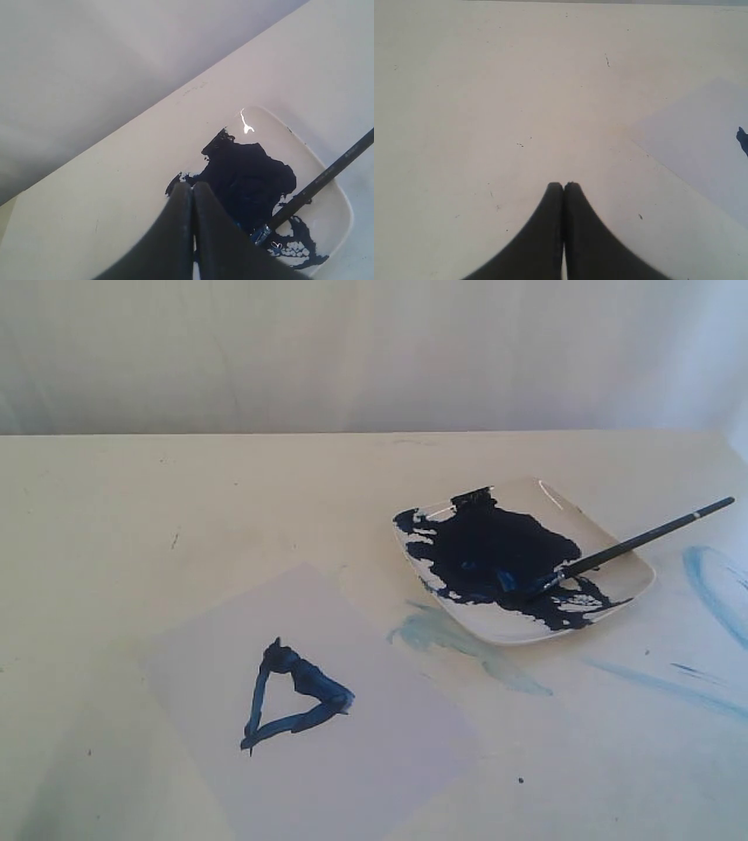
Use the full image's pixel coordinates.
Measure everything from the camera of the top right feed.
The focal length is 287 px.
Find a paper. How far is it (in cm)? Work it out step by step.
Pixel: (701, 146)
Opposite edges: (649, 153), (744, 153)
Apparent span = 744 - 649 = 95 px
Physical span ≈ 10.3 cm
Depth = focal length * physical span / apparent span = 287 * 10.3 / 95 = 31.1 cm
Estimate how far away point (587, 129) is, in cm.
33.7
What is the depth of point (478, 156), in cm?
30.2
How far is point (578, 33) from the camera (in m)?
0.519
